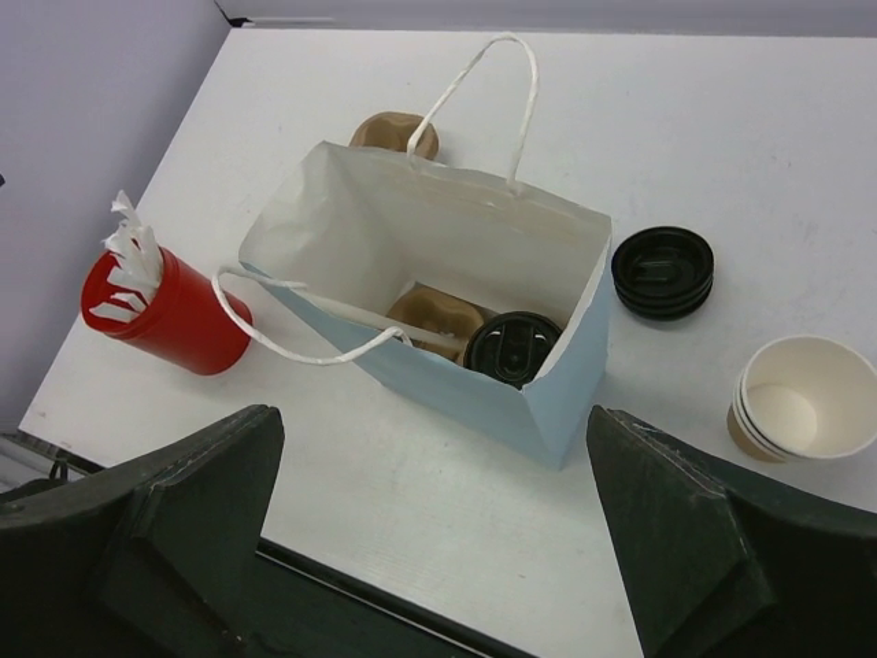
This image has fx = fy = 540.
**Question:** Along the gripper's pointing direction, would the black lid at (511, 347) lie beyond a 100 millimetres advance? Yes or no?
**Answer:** yes

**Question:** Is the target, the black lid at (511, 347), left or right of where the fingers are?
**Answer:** right

